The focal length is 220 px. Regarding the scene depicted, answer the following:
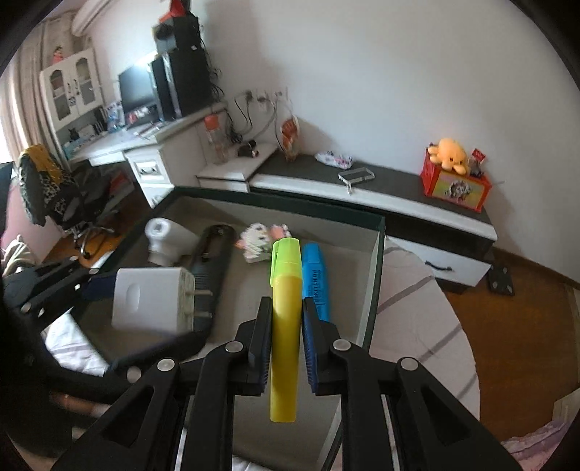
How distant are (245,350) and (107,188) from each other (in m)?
1.890

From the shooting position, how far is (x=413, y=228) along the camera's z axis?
800 millimetres

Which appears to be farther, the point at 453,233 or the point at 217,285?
the point at 453,233

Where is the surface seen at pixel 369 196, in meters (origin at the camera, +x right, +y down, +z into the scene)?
(0.329, -0.206, 0.823)

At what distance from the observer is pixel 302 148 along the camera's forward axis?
1093 mm

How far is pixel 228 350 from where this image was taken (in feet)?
0.237

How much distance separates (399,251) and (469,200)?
0.865m

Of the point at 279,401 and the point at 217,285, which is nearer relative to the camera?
the point at 279,401

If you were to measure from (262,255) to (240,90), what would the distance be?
1119 millimetres

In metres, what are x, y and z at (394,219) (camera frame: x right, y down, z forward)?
(0.432, -0.114, 0.813)

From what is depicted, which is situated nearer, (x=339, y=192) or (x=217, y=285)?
(x=217, y=285)

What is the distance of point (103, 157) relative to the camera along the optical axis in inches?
34.42

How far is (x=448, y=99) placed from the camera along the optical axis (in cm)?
61.4

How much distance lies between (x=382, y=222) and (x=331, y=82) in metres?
0.938

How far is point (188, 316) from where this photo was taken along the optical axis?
107 millimetres

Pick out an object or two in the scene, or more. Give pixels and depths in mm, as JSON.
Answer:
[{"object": "yellow highlighter", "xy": [285, 326], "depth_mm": 96}, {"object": "striped bedsheet", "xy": [416, 326], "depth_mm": 173}]

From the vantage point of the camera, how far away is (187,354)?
0.313ft

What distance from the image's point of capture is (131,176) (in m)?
1.799
